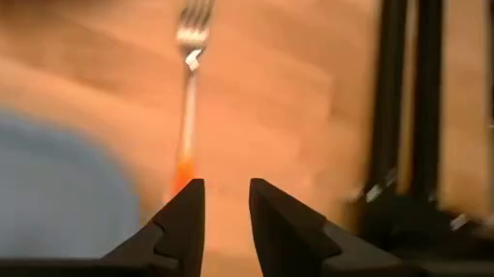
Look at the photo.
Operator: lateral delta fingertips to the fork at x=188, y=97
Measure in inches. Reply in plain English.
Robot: Taken left-right from the claw, the fork at x=188, y=97 is located 0.9in left.
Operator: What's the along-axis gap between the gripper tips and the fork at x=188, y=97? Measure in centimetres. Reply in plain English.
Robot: Counting only the direction the gripper points, the fork at x=188, y=97 is ahead of the jaw tips by 16.0cm.
